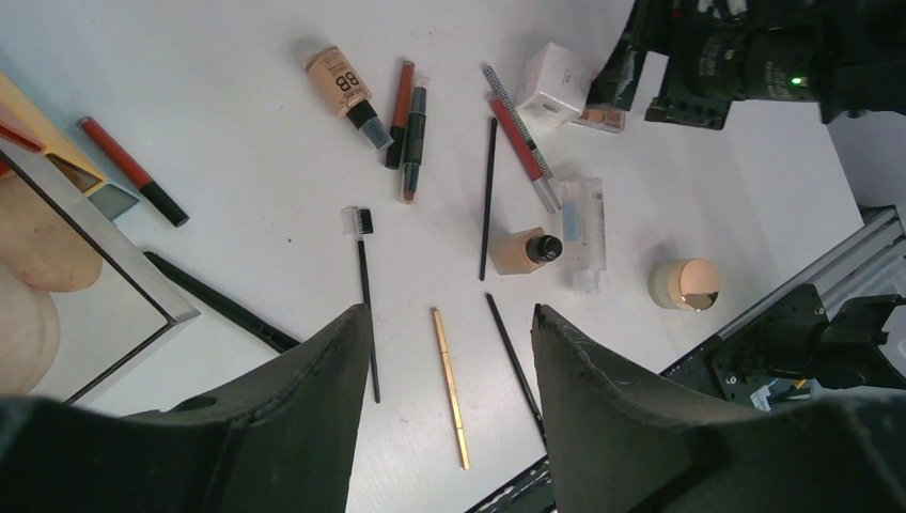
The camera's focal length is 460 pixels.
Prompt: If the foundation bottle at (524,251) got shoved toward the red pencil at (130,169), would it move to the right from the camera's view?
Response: no

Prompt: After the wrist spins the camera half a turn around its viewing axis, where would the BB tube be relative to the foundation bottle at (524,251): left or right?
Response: right

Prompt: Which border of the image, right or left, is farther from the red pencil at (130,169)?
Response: right

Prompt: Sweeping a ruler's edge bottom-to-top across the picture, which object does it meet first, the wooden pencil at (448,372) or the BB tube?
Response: the wooden pencil

